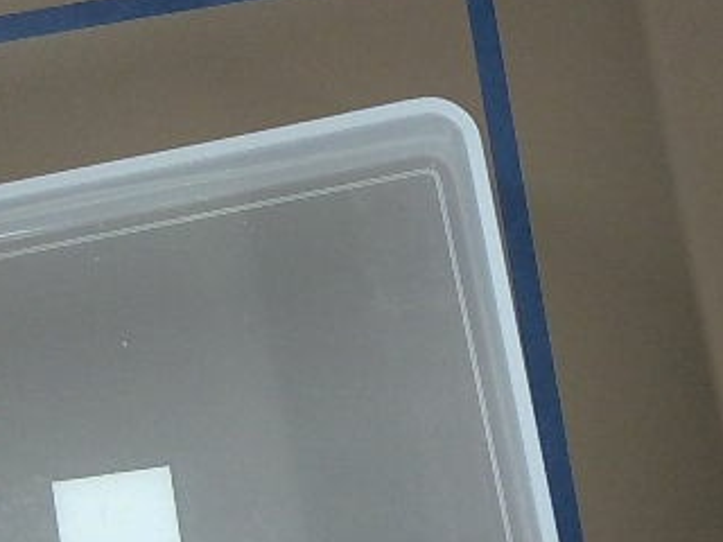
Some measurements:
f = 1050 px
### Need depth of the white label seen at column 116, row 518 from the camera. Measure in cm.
Around 40.9cm

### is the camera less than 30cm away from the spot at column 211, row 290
No

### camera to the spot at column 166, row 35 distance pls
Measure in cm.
Around 39.8cm

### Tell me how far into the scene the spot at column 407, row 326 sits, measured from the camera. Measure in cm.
Around 39.4cm

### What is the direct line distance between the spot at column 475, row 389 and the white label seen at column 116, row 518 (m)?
Around 0.143m

